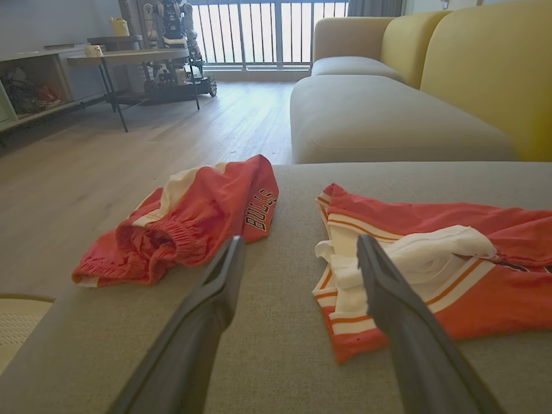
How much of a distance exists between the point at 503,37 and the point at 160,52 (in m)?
2.178

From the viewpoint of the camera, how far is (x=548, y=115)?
636mm

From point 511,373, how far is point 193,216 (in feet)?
0.949

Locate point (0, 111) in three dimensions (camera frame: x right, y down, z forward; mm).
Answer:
(-1599, -554, 1728)

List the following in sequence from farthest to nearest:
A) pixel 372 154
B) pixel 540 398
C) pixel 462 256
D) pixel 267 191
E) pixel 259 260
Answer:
pixel 372 154 → pixel 267 191 → pixel 259 260 → pixel 462 256 → pixel 540 398

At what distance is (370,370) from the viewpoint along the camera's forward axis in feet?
0.642

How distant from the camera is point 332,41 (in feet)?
8.941

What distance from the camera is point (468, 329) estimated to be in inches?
7.81

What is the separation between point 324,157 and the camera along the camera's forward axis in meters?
0.718

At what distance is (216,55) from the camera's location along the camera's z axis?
398.6 centimetres

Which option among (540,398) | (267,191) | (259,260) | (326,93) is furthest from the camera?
(326,93)

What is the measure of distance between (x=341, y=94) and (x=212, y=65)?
136.37 inches

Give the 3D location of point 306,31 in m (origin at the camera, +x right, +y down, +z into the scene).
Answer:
(0.389, -2.236, 3.665)

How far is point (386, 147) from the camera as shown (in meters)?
0.691

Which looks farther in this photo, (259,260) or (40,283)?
(40,283)

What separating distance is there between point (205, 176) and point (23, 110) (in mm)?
2370

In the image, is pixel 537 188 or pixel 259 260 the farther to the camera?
pixel 537 188

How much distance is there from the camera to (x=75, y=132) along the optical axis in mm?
2125

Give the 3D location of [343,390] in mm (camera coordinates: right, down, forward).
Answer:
(47, 128, 188)

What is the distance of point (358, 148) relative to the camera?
69.8cm

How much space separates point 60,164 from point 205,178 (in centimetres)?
173.9

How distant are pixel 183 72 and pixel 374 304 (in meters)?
3.261
